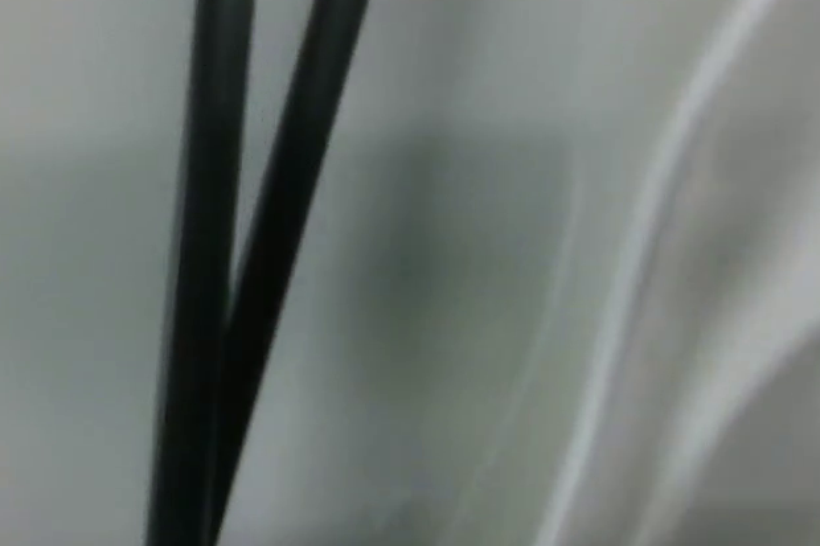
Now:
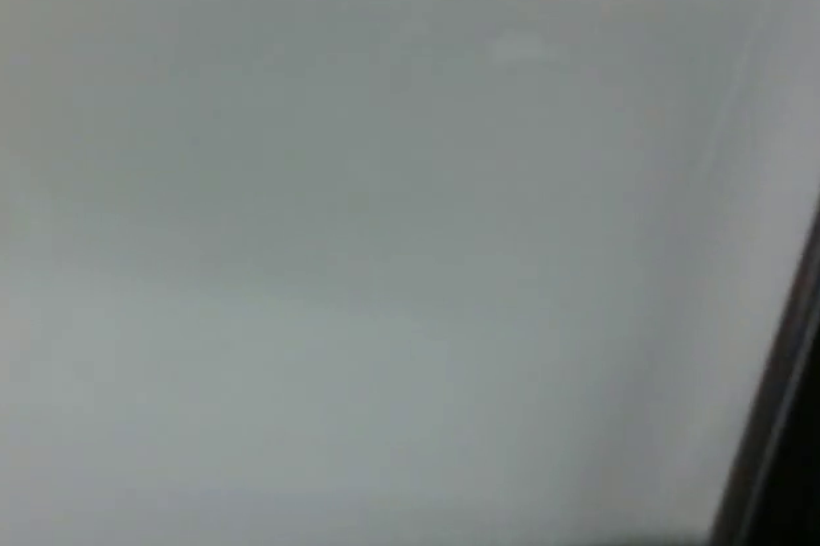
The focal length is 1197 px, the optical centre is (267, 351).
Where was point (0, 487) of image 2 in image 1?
out of view
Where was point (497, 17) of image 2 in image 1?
out of view
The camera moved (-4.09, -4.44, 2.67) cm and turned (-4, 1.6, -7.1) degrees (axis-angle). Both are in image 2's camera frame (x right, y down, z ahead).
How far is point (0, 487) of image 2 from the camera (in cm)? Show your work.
Same point in image 1: out of view, so can't triangulate
Depth: about 11.7 cm
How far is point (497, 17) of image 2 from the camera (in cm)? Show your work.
Same point in image 1: out of view, so can't triangulate
Depth: about 9.6 cm
